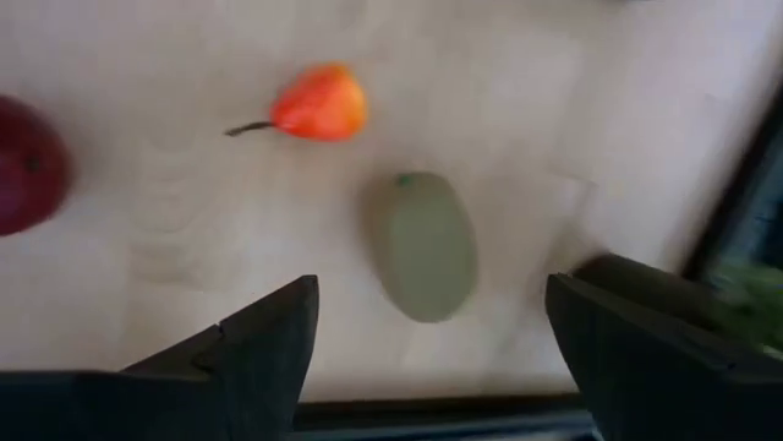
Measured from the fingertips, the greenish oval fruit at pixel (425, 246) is 0.06 m away.
